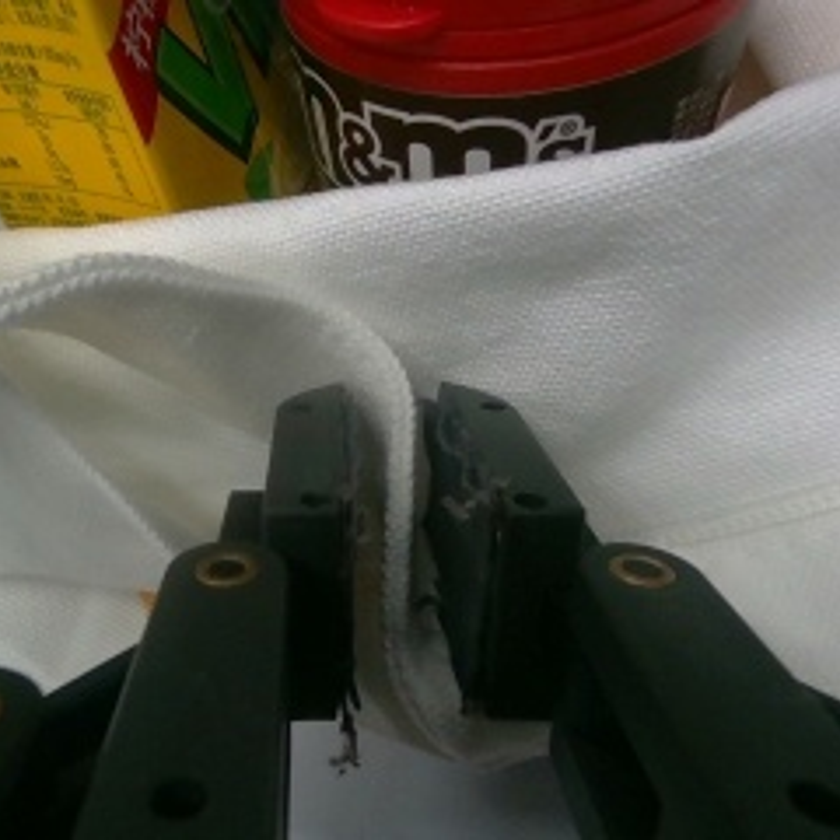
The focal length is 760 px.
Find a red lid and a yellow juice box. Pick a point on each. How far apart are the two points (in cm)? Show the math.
Red lid: pixel (467, 47), depth ≈ 8.5 cm
Yellow juice box: pixel (110, 106), depth ≈ 10.1 cm
Difference across the image ≈ 4.4 cm
Depth difference = 10.1 - 8.5 = 1.6 cm
Distance = √(difference across the image² + depth difference²) = √(4.4² + 1.6²) = 4.7 cm
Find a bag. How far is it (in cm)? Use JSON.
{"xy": [750, 306], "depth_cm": 10.6}
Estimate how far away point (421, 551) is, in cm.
9.3
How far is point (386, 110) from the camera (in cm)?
9.5
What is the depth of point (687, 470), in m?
0.10
